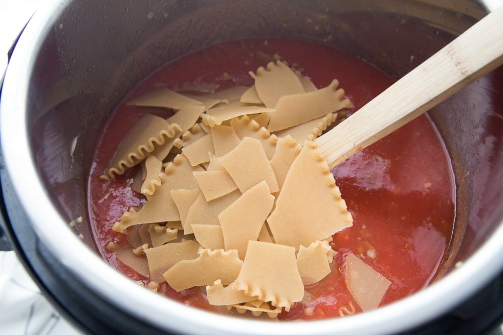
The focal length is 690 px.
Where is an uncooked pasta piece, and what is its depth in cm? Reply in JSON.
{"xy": [308, 202], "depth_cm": 35.6}
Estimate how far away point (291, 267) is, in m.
0.341
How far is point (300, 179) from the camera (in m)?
0.359
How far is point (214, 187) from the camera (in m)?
0.367
